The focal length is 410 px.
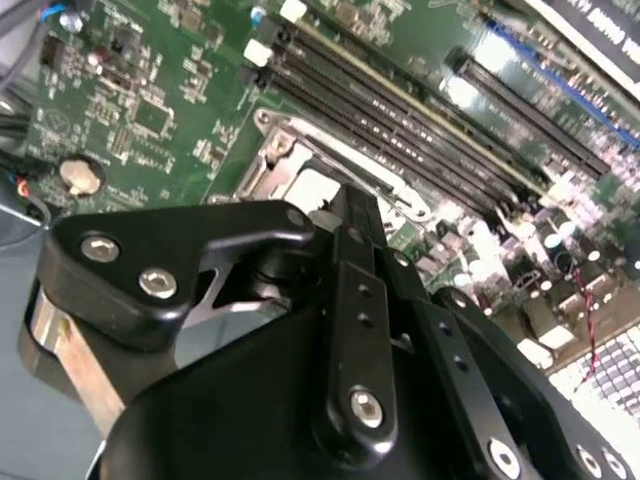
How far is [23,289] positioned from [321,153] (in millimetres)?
160

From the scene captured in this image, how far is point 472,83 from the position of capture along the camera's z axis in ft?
0.550

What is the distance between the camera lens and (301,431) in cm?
6.3

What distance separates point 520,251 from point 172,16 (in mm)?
209

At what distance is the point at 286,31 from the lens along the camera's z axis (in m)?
0.154

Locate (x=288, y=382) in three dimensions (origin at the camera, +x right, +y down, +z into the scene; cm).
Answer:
(-0.5, 2.4, 7.0)

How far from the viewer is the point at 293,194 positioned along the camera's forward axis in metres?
0.205

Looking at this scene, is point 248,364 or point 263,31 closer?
point 248,364

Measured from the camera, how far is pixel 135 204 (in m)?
0.224

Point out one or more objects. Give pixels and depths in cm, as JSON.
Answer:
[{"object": "cpu", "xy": [318, 186], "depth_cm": 20.1}]

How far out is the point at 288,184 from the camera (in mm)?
203

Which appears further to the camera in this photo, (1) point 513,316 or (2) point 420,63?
(1) point 513,316

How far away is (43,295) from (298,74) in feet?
0.443

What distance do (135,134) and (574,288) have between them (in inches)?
9.82

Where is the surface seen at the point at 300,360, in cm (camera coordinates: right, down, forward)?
(-0.4, 2.2, 7.5)

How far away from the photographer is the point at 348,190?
148 mm

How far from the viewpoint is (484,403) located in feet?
0.244

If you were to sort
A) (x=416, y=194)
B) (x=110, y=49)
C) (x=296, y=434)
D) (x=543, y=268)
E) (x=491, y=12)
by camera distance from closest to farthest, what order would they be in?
(x=296, y=434) → (x=491, y=12) → (x=110, y=49) → (x=416, y=194) → (x=543, y=268)
